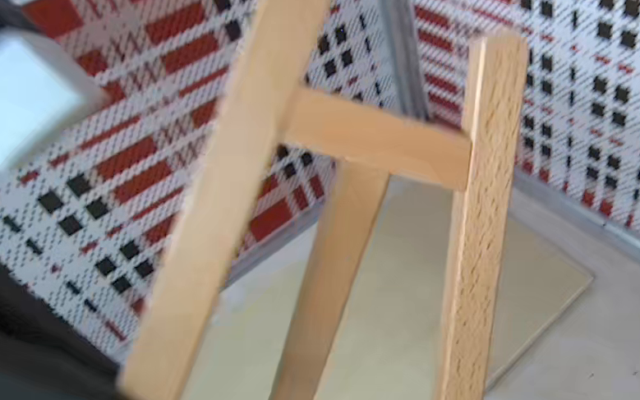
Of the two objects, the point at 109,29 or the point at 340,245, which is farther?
the point at 109,29

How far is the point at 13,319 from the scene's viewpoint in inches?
7.93

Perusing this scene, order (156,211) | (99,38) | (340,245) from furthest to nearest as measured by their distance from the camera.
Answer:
(156,211), (99,38), (340,245)

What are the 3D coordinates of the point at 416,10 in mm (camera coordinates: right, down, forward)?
(148, -255, 830)

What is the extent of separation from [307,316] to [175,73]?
1.712 feet

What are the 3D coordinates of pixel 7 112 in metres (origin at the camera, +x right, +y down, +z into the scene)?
(-0.074, -0.019, 0.173)

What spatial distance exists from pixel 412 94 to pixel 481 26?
0.202 metres

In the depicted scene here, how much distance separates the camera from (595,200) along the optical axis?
0.726 metres

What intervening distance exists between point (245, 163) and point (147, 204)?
60.9 cm

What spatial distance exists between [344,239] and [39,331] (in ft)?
0.350

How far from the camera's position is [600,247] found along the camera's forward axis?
2.125 feet

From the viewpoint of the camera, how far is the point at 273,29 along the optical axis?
0.598 feet

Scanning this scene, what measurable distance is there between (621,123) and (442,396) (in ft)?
1.752

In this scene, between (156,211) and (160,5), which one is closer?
(160,5)

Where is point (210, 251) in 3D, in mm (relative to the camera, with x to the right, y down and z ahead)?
(-31, 16, 191)

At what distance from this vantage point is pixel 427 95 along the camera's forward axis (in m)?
0.921

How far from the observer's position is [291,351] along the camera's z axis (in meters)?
0.260

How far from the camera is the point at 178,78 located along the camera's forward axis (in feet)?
2.387

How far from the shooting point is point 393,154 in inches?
7.92

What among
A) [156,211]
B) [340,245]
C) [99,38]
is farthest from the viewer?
[156,211]

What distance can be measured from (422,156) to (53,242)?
617mm

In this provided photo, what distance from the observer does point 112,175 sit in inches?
28.86
